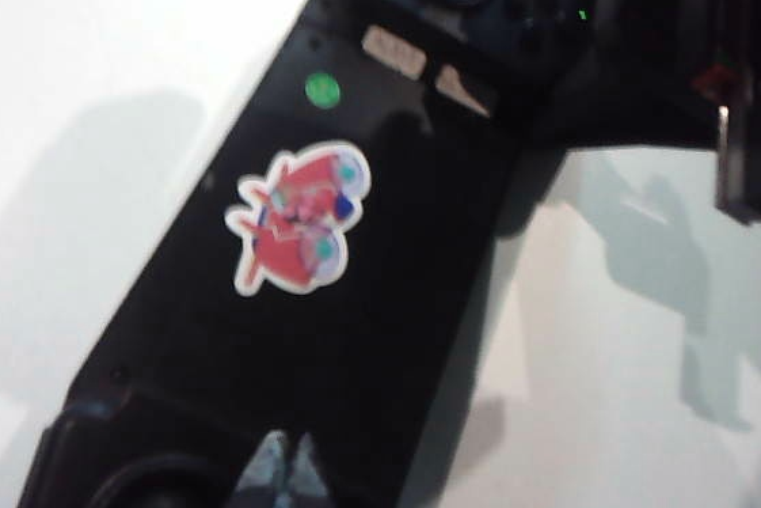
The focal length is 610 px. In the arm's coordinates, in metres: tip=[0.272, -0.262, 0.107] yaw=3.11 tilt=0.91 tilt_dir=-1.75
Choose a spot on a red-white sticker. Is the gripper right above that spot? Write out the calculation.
Red-white sticker: pixel (300, 211)
Where the gripper would land: (259, 466)
Gap right in the picture ≈ 0.004 m
Gap up in the picture ≈ 0.062 m
Picture right, in the arm's axes = (cos(yaw), sin(yaw)) = (cos(3.11), sin(3.11)) = (-1.000, 0.032)
Picture up, in the arm's axes = (-sin(yaw), cos(yaw)) = (-0.032, -1.000)
Move = gap right * picture right + gap up * picture up = 0.004 * (-1.000, 0.032) + 0.062 * (-0.032, -1.000) = (-0.006, -0.062) m
New position = tip + move = (0.272, -0.262) + (-0.006, -0.062) = (0.266, -0.324) m
Length of the move = sqrt((-0.006)^2 + (-0.062)^2) = 0.062 m
Lined up (within 0.02 m)? 0.062 >= 0.02, so no
